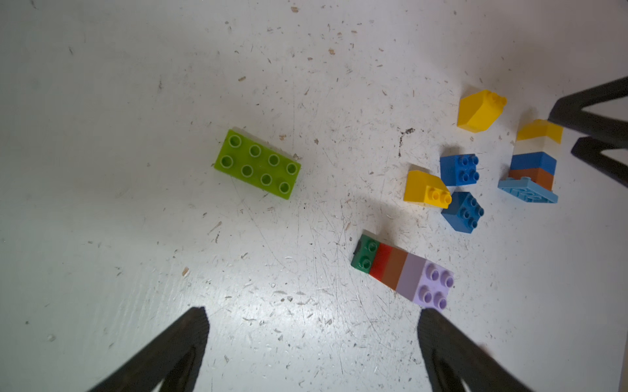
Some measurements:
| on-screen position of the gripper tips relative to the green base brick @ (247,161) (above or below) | Below |
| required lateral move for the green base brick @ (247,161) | Left |
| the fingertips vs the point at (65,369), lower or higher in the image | Higher |
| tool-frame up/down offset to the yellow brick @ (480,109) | 60 mm up |
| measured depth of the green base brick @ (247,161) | 174 mm |
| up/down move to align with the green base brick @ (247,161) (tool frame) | 33 mm up |
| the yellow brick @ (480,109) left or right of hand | Right |
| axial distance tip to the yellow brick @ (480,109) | 190 mm |
